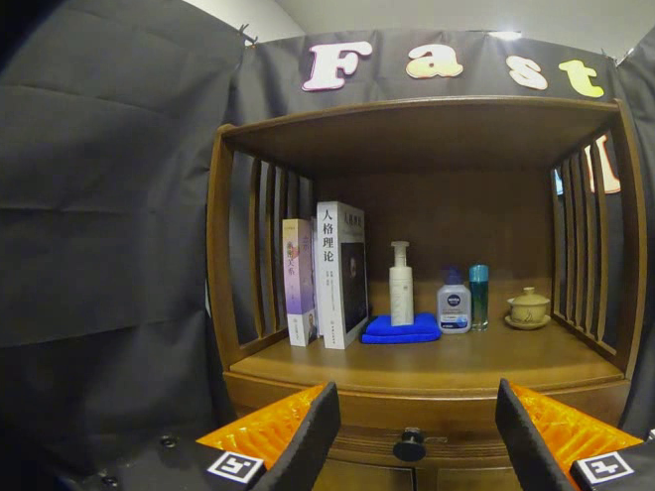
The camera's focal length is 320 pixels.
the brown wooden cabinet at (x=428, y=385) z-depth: 13.5 in.
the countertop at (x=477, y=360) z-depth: 15.4 in.
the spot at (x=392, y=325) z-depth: 21.0 in.
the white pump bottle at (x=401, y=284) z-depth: 22.6 in.
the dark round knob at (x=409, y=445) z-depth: 11.6 in.
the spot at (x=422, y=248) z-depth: 26.2 in.
